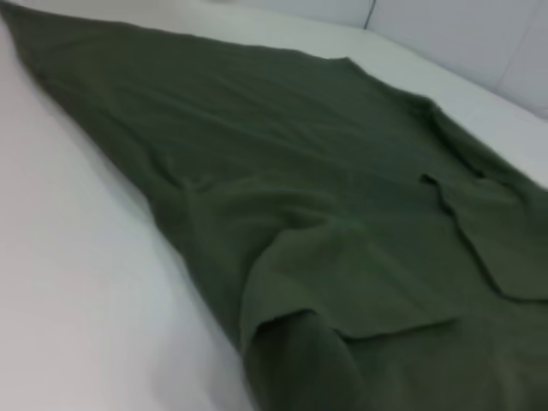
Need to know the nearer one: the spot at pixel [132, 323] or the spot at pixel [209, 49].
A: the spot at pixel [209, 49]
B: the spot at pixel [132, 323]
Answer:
B: the spot at pixel [132, 323]
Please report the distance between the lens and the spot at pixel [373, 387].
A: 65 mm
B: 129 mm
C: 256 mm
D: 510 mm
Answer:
C: 256 mm
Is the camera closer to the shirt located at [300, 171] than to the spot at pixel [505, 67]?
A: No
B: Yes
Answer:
B: Yes
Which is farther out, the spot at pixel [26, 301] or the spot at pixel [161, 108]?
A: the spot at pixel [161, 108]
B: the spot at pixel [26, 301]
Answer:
A: the spot at pixel [161, 108]
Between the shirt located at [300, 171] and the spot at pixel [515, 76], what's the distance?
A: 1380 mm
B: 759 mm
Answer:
B: 759 mm
